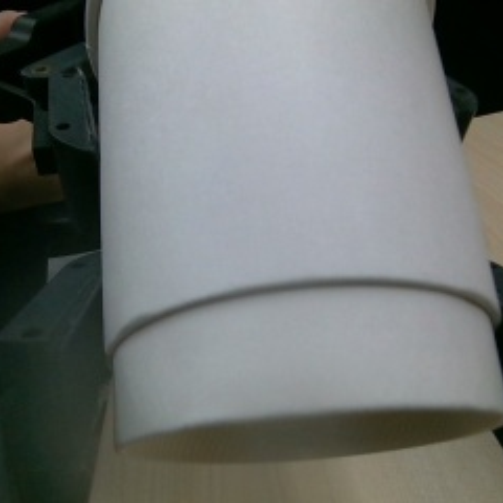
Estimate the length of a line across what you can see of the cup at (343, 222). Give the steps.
Actual size: about 5.8 cm
Edge pixels: (101, 234), (476, 216)
Apparent size = sqrt((476 - 101)^2 + (234 - 216)^2) = 375 px
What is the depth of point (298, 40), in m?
0.065
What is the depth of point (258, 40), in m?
0.065
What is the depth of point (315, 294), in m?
0.055
